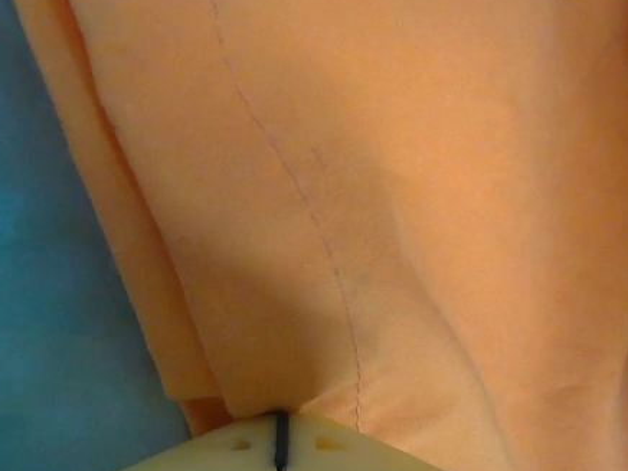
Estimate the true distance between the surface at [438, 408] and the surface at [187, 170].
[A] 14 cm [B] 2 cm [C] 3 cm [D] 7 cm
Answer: D
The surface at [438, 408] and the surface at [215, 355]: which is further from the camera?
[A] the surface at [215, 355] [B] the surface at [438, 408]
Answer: B
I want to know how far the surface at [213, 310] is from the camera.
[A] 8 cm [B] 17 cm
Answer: A
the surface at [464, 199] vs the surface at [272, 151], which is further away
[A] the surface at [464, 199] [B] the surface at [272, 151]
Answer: A
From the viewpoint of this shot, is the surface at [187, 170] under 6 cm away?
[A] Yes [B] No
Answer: B
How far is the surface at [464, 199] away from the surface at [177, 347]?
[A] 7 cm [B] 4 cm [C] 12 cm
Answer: A
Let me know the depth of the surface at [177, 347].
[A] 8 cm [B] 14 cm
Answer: A
